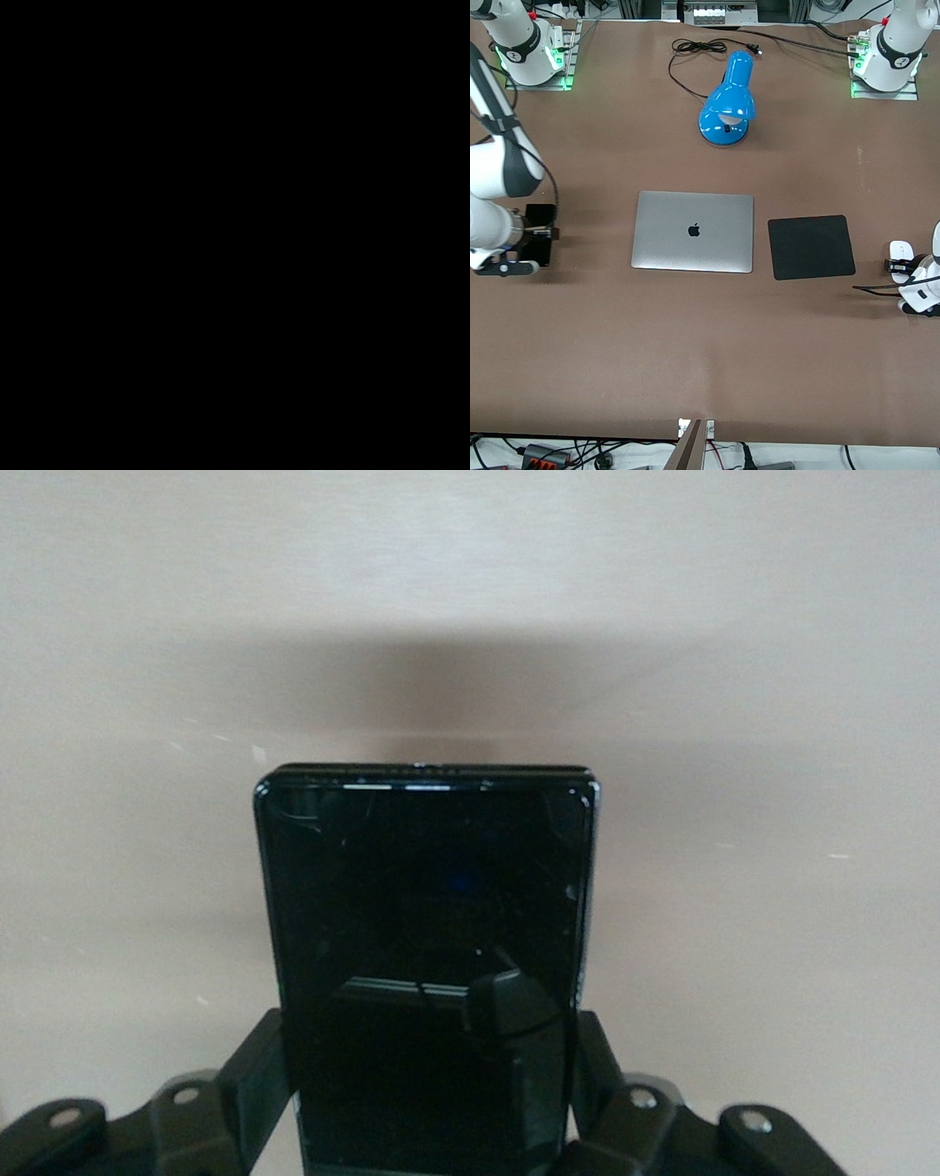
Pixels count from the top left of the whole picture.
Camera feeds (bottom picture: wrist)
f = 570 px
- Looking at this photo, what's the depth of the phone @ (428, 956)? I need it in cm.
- 13 cm
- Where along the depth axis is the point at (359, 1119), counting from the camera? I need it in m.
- 0.14 m
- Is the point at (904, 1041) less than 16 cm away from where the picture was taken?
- Nope
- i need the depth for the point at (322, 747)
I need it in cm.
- 20 cm
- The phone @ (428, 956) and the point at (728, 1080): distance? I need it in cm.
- 19 cm
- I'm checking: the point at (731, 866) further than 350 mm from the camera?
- Nope
